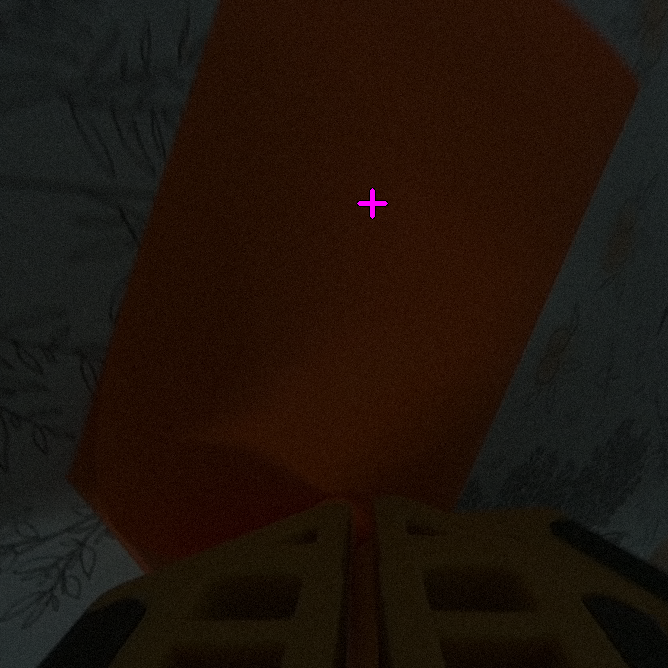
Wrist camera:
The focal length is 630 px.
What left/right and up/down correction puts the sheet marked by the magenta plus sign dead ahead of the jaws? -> right 2 mm / up 39 mm
